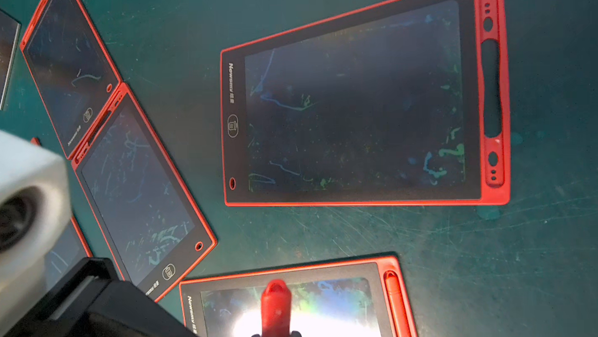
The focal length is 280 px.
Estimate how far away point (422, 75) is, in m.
0.205
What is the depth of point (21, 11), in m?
0.456
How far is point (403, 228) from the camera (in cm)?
21.2
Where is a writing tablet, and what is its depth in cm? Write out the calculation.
Pixel: (365, 101)
Endpoints: (221, 95), (507, 86)
Size in the image = sqrt((507 - 221)^2 + (95 - 86)^2) = 286 px
Physical size: about 22.8 cm
Distance from the camera = focal length * physical size / size in the image = 280 * 22.8 / 286 = 22.3 cm
